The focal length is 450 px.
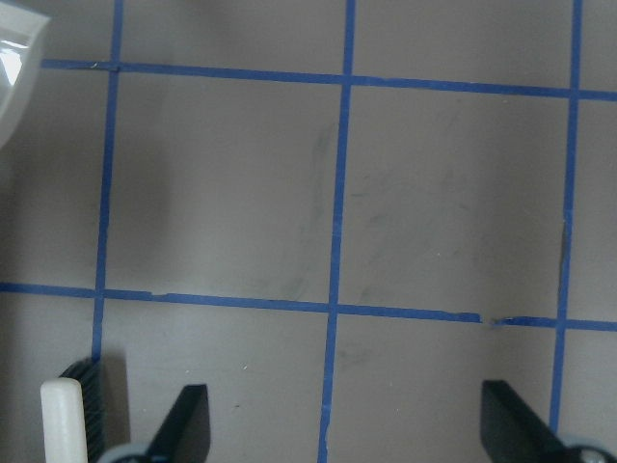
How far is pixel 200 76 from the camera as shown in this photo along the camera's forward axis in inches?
18.10

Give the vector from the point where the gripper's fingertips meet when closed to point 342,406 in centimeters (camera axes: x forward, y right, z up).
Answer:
(30.3, 1.9, -12.5)

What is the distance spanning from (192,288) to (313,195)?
15.9 cm

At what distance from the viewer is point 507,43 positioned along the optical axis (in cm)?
45.6

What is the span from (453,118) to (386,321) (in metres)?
0.221

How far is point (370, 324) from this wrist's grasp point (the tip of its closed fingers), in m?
0.308

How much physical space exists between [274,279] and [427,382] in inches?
7.54

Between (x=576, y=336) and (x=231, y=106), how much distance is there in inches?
16.85

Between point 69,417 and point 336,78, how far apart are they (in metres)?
0.415

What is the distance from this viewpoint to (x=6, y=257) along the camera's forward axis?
0.466m

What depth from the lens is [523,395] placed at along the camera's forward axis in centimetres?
46.1

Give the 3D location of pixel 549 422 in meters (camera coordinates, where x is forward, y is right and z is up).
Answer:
(0.461, 0.245, -0.202)

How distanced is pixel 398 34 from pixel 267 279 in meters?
0.286

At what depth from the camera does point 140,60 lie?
460mm

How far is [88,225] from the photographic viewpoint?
1.520 ft

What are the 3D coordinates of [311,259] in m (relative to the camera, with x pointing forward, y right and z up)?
(0.461, -0.003, -0.033)

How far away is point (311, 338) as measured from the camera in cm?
46.2

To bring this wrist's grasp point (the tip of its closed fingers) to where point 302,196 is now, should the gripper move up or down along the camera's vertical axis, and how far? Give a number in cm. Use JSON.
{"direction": "up", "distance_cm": 9.3}

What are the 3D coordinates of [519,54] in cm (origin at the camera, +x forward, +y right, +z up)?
(45.6, 21.0, 17.8)

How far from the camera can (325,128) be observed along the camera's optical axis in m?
0.459

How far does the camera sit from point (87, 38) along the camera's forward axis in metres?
0.460

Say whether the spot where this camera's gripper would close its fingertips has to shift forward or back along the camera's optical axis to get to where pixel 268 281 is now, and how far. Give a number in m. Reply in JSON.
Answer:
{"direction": "forward", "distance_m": 0.302}
